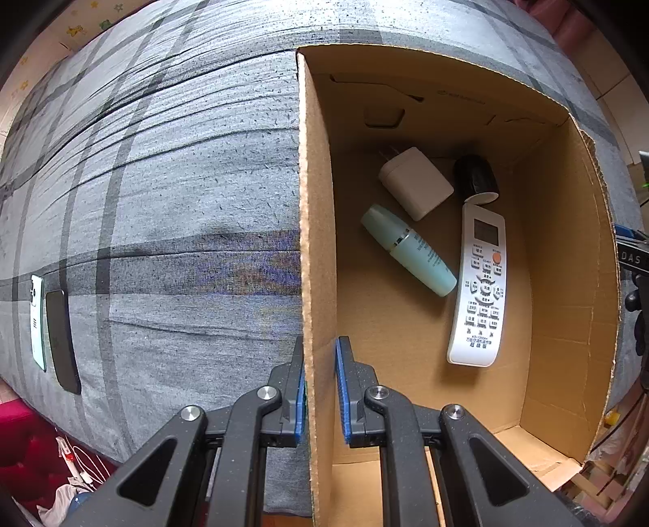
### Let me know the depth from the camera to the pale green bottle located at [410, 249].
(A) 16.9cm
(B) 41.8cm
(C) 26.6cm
A

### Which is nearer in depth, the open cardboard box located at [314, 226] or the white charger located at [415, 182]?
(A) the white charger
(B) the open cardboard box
B

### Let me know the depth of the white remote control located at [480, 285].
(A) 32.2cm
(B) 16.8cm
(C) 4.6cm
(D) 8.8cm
B

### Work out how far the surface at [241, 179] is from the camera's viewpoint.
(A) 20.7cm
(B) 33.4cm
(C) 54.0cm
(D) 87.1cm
A

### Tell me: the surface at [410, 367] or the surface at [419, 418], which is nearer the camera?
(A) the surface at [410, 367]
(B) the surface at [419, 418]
B

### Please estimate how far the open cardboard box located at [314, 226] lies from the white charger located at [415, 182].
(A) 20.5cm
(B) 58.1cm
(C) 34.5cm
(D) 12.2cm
D

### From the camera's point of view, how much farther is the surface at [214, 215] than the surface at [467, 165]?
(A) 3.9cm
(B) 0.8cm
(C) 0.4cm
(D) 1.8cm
A

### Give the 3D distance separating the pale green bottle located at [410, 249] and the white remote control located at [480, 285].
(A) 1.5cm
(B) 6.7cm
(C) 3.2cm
B

